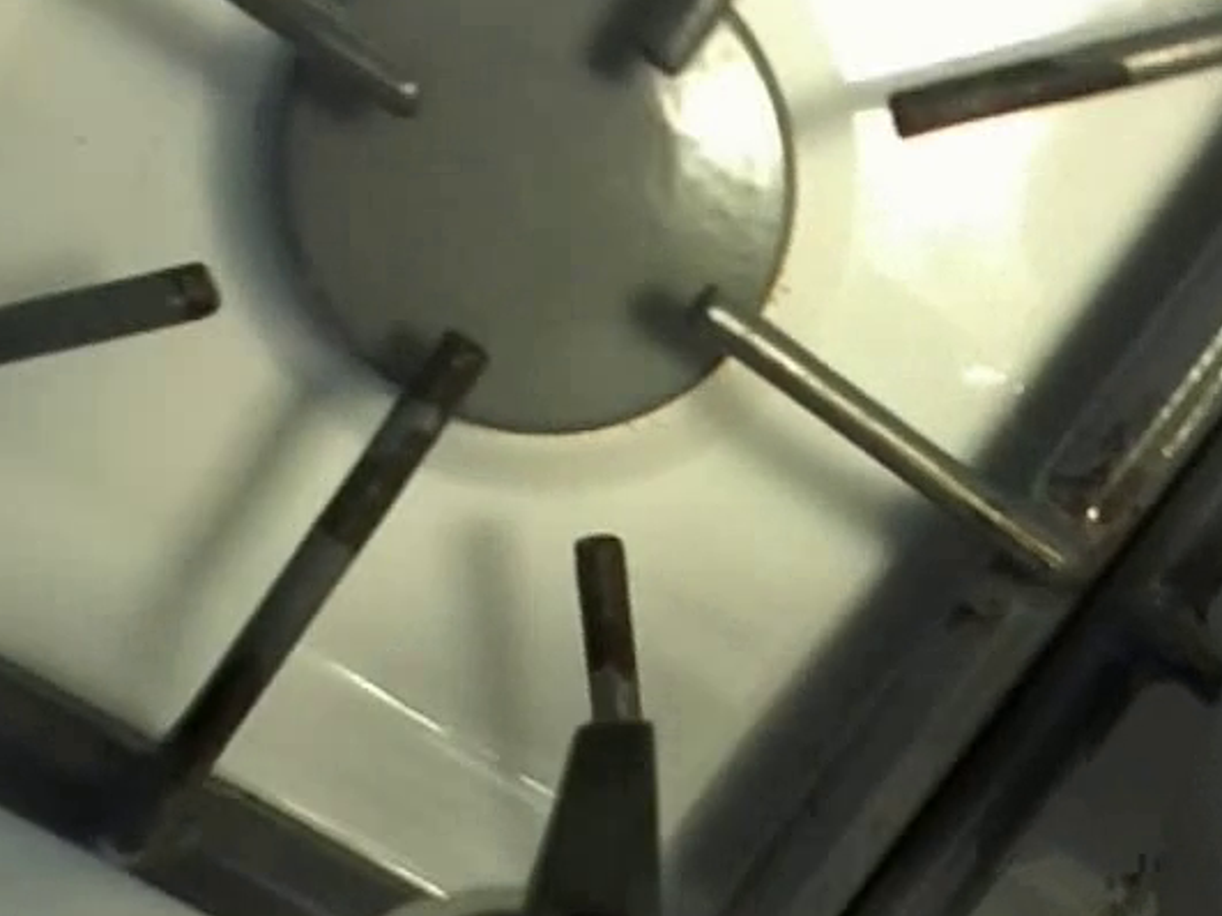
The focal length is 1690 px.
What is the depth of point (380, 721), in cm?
30.7
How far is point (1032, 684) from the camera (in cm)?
29.6
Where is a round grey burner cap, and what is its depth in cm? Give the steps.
Position in the image: (530, 217)
Endpoints: (281, 170), (790, 170)
Apparent size = 790 - 281 = 509 px
Physical size ≈ 7.8 cm
Depth = focal length * physical size / apparent size = 1690 * 7.8 / 509 = 25.9 cm
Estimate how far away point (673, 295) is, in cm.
26.9
